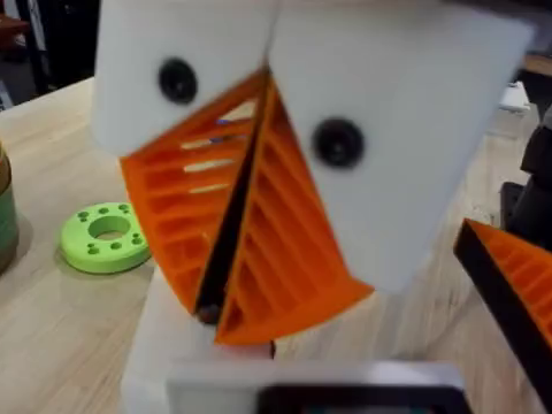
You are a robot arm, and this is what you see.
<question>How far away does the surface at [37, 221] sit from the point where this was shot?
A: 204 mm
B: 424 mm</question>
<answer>B: 424 mm</answer>
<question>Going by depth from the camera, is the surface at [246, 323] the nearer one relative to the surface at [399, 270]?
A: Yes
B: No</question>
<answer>B: No</answer>
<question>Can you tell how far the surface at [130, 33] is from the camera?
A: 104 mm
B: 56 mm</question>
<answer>A: 104 mm</answer>
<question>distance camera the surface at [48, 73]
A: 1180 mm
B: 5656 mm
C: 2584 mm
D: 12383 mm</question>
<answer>C: 2584 mm</answer>
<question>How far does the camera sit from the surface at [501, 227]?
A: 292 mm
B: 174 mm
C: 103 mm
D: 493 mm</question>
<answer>D: 493 mm</answer>
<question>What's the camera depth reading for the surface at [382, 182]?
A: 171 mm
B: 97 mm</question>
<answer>B: 97 mm</answer>
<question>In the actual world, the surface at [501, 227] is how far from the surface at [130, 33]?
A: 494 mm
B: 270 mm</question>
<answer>A: 494 mm</answer>
